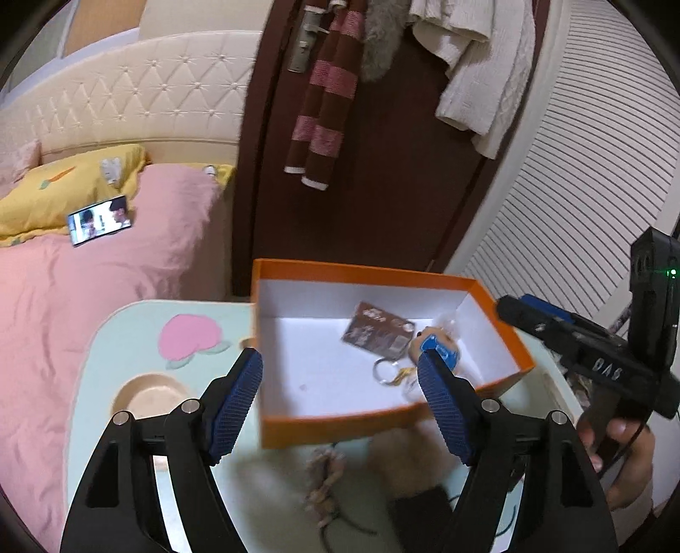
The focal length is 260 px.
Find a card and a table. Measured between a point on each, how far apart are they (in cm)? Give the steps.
Card: pixel (376, 330), depth ≈ 22.0 cm
Table: pixel (128, 340), depth ≈ 17.0 cm
Gap in the image plane ≈ 21.8 cm
Depth gap = 22.0 − 17.0 = 5.0 cm
Total distance = √(gap in the image plane² + depth gap²) = √(21.8² + 5.0²) = 22.4 cm
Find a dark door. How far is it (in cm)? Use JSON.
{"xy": [383, 170], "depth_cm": 71.8}
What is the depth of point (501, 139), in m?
0.576
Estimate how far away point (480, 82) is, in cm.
46.0
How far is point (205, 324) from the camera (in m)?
0.214
